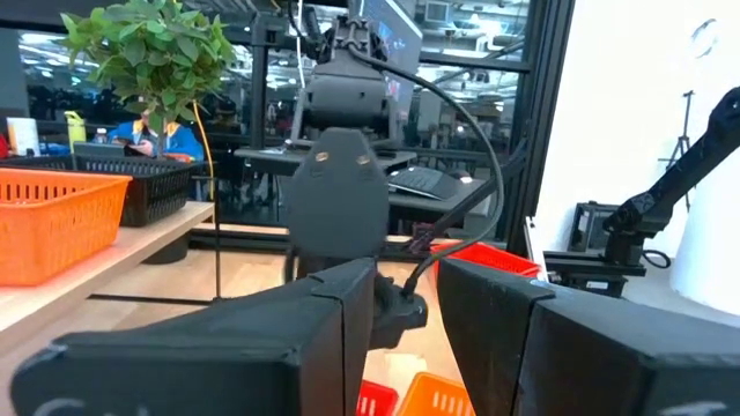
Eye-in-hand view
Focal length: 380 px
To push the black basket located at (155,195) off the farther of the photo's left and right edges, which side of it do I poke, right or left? Left
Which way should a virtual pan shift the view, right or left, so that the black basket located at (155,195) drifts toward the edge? Right
